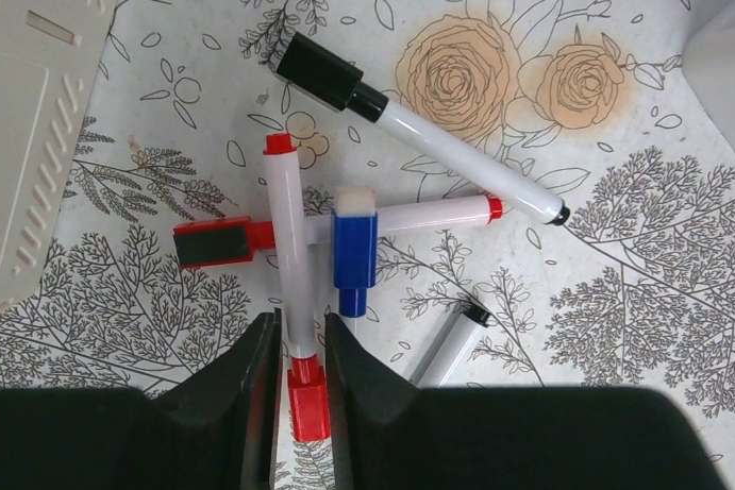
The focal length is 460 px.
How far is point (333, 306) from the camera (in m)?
0.162
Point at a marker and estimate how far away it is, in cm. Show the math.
Location: (334, 85)
Opposite edges: (285, 51), (561, 223)
Span in the image = √((561 − 285)² + (223 − 51)²) = 325 px
True span ≈ 10.3 cm
Distance from the camera = focal length × true span / span in the image = 460 × 10.3 / 325 = 14.6 cm
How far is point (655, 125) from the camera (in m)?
0.150
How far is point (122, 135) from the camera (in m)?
0.145
